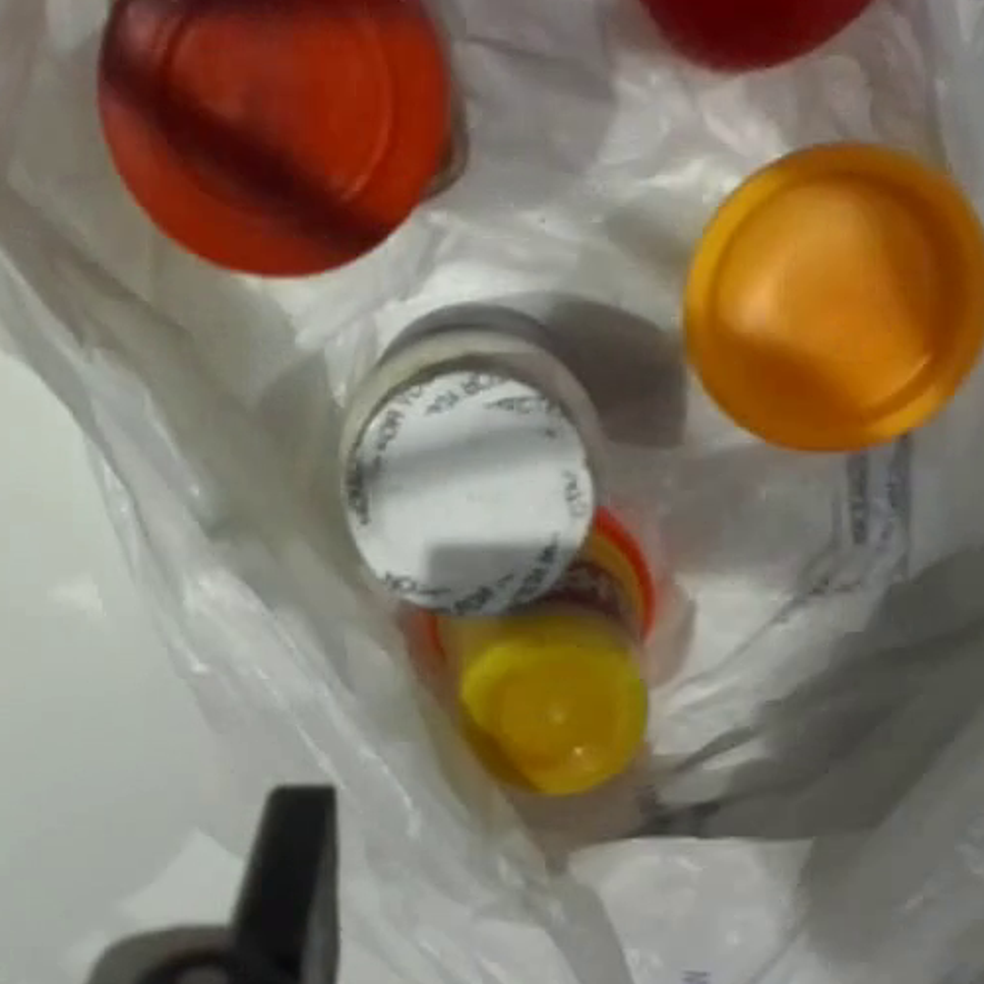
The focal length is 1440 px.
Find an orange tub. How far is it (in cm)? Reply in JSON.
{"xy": [841, 298], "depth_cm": 24.2}
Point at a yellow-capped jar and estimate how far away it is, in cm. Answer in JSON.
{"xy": [552, 707], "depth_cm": 28.0}
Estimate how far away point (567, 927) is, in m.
0.277
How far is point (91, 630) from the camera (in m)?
0.337
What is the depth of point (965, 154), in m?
0.278
